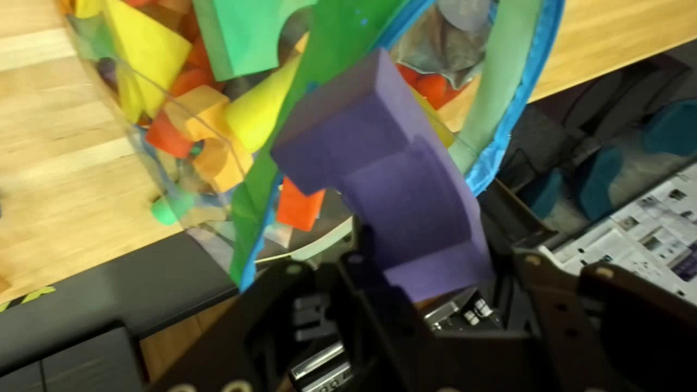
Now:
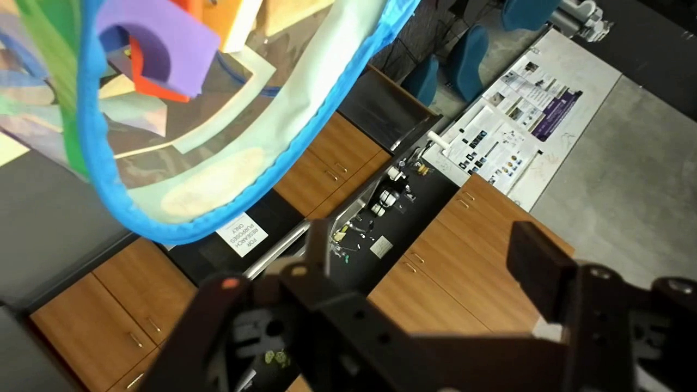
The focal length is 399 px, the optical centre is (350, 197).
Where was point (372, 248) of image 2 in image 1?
hidden
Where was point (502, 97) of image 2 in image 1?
[635, 222]
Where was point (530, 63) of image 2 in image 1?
[676, 190]
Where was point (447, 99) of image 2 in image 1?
[568, 214]
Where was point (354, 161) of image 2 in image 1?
hidden
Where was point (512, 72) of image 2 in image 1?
[651, 197]
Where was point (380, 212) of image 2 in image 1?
[475, 319]
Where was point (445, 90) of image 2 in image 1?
[566, 205]
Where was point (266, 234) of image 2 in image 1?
hidden
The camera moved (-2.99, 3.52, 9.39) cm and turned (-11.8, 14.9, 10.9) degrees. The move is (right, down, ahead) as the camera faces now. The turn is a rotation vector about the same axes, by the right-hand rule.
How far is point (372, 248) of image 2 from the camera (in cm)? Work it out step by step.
Same point in image 1: hidden, so can't triangulate
Depth by eye ≈ 347.9 cm
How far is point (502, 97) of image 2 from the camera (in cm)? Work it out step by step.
Same point in image 1: (635, 222)
Lens distortion: small
Without the rotation = (635, 222) rotated by (11.8, -14.9, -10.9) degrees = (497, 102)
Disparity in x = 497 − 502 = -5 px, too small to triangulate
Depth by eye ≈ 470.3 cm
